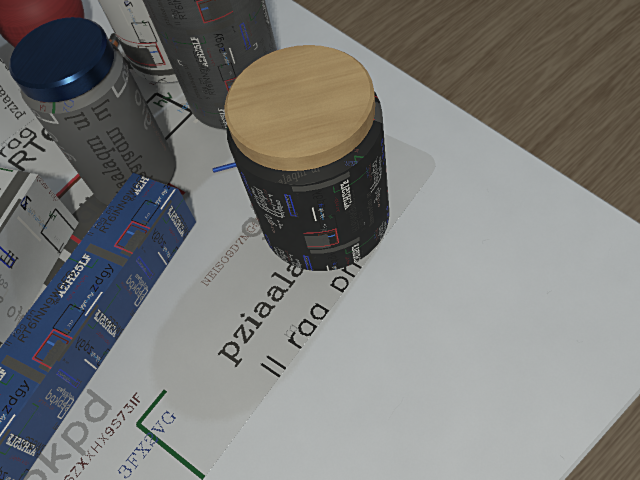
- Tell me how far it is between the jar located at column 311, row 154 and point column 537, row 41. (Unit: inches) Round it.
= 62
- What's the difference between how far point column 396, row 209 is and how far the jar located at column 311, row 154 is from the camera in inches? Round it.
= 5
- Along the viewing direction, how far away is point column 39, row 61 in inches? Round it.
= 15
